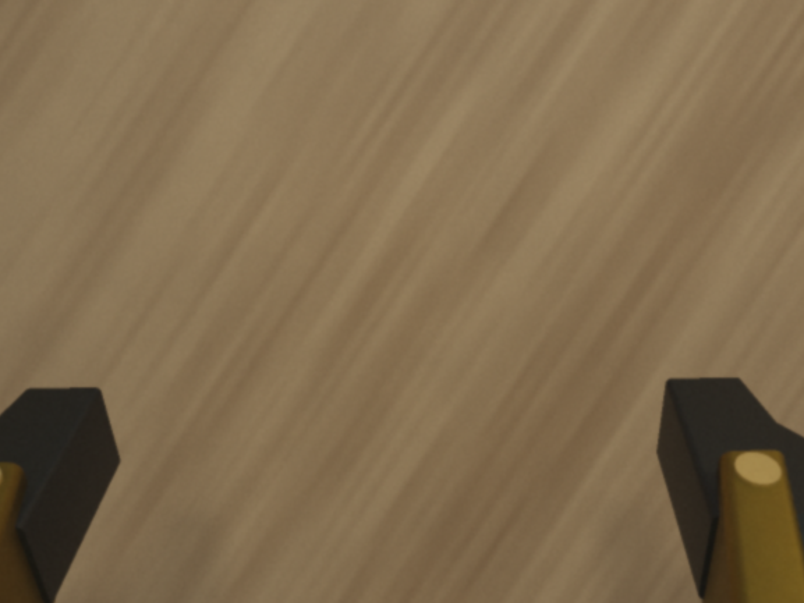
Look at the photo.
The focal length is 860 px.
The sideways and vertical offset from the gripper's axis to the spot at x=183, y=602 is 5 cm to the left and 7 cm down.
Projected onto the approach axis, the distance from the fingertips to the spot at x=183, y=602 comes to 3 cm.
